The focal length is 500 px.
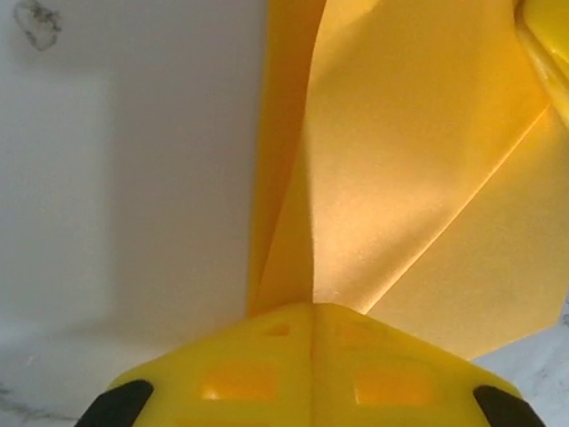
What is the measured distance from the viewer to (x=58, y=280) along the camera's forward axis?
2.69 inches

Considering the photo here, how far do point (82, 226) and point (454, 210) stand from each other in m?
0.07

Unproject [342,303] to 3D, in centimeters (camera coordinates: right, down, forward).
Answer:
(1.1, 1.7, 9.7)

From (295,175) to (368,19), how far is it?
0.084 feet

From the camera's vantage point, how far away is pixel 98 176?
0.212 ft

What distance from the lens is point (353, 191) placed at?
0.09 metres

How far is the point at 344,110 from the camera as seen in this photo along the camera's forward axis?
77mm

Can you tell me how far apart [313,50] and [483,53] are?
3.5 cm

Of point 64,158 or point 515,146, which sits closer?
point 64,158

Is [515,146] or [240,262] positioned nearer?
[240,262]

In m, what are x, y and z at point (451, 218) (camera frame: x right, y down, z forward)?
(0.034, 0.001, 0.101)

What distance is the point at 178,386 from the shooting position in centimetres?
6.6

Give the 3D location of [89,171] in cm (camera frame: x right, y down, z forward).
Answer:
(-2.4, -0.5, 6.4)

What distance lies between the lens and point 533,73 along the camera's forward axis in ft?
0.31

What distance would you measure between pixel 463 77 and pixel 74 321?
0.240 ft

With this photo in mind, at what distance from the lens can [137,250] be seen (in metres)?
0.07

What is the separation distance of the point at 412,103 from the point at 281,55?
0.03 metres

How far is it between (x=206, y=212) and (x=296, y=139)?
1.7cm

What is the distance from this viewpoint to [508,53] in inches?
3.46

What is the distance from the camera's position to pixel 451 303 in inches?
4.49

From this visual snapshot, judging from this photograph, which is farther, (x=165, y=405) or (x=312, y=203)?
(x=312, y=203)
